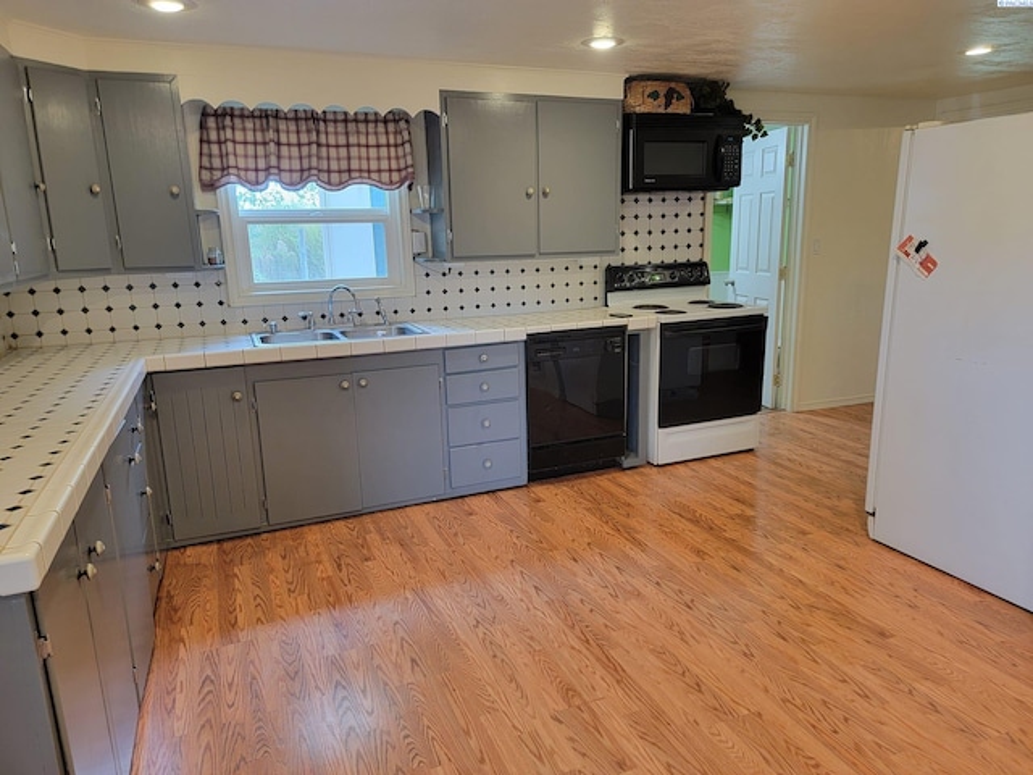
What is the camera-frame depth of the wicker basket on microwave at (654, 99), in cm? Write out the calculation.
Edges: (623, 96), (692, 97)
Actual span across the view ≈ 39.4 cm
Span in pixels = √((692 − 623)² + (97 − 96)²) = 69 px
Focal length ≈ 680 px
Depth = focal length × actual span ÷ span in pixels = 680 × 39.4 ÷ 69 = 388.3 cm
